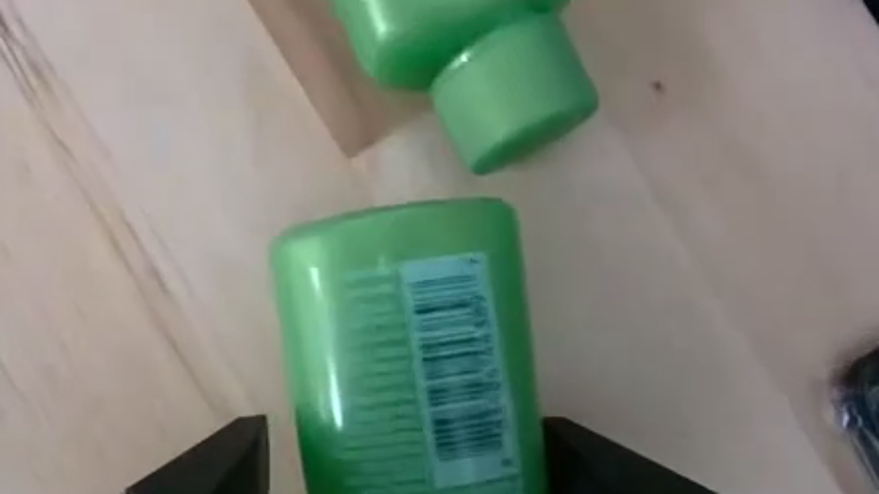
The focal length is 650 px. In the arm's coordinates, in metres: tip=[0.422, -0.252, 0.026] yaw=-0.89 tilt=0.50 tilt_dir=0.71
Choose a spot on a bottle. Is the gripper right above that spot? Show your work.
Bottle: at (397, 278)
Where the gripper would land: (406, 457)
Gap right in the image ≈ -0.002 m
Gap up in the image ≈ 0.023 m
Image right, in the arm's axes = (cos(yaw), sin(yaw)) = (cos(-0.89), sin(-0.89)) = (0.629, -0.777)
Image up, in the arm's axes = (-sin(yaw), cos(yaw)) = (0.777, 0.629)
Move = gap right × image right + gap up × image up = -0.002 × (0.629, -0.777) + 0.023 × (0.777, 0.629) = (0.017, 0.016) m
New position = tip + move = (0.422, -0.252) + (0.017, 0.016) = (0.439, -0.236) m
Distance to move = √(0.017² + 0.016²) = 0.023 m
Lined up (within 0.02 m)? 0.023 ≥ 0.02, so no
